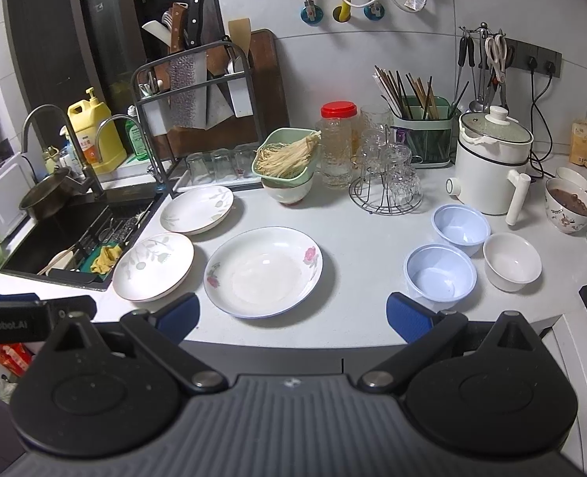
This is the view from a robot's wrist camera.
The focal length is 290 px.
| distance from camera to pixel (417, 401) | 5 centimeters |
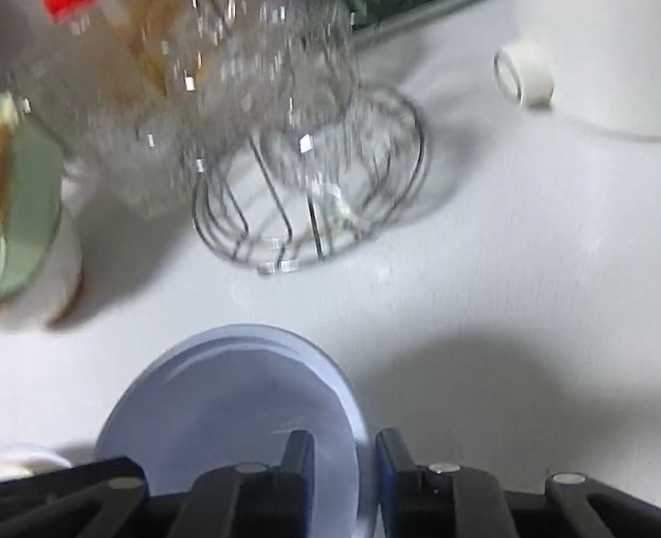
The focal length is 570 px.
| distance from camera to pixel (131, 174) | 39 centimeters |
